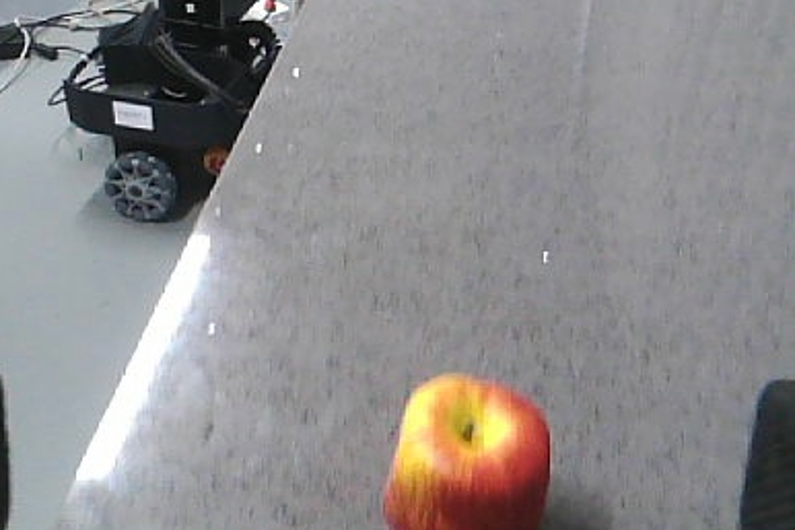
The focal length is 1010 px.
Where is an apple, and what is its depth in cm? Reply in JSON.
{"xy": [468, 473], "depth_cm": 39.0}
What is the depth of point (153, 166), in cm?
207.9
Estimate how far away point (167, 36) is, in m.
2.204
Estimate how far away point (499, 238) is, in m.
0.634
